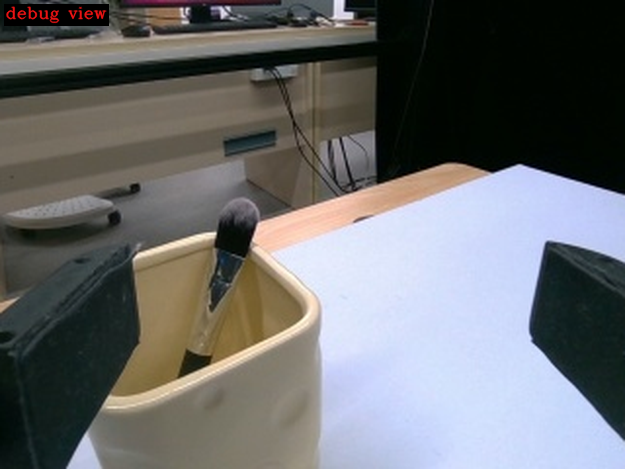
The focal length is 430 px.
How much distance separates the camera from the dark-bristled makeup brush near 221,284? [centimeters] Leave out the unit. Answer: 17.9
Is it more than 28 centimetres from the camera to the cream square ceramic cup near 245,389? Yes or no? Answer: No
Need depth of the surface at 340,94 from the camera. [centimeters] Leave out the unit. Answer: 166.8
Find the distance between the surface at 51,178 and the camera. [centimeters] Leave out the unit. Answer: 119.3
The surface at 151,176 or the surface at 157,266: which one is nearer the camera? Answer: surface at 157,266
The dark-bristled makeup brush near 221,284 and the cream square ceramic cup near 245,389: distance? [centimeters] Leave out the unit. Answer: 6.0
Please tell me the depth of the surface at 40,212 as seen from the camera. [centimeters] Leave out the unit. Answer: 162.8
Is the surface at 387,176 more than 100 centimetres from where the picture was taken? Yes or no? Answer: Yes
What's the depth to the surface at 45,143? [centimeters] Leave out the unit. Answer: 114.4
